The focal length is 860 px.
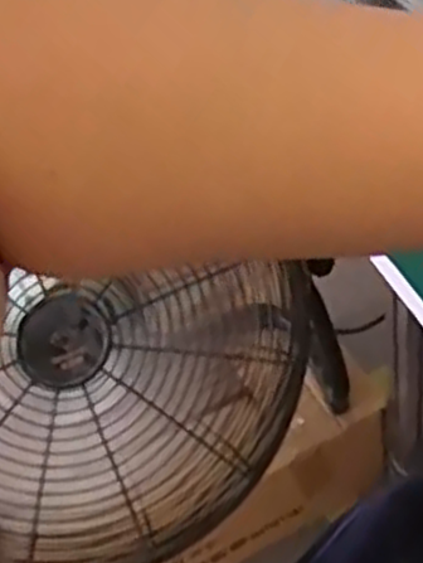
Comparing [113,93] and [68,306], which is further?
[68,306]

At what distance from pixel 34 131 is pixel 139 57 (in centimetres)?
3.5

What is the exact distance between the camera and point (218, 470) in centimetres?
85.8

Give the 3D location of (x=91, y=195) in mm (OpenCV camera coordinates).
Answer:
(-32, -23, 232)

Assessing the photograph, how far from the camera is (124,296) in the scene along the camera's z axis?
81.2cm

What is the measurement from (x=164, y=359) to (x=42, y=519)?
166mm

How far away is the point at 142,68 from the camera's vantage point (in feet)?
0.764

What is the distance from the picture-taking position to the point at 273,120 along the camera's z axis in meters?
0.249

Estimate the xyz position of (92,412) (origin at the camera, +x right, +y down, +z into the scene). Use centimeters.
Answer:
(-10.3, 11.0, 80.4)

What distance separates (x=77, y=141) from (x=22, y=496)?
0.624m

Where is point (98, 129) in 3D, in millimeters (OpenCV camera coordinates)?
(-30, -40, 228)

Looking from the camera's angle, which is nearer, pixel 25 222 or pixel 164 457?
pixel 25 222

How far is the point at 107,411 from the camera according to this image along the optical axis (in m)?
0.807

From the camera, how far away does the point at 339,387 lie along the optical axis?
3.315 feet

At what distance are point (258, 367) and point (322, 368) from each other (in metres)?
0.173

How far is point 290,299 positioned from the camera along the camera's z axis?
2.922ft

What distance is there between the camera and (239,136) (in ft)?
0.805

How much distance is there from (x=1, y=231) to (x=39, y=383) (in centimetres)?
57.9

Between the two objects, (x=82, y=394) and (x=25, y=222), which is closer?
(x=25, y=222)

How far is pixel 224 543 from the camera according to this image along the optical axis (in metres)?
1.079
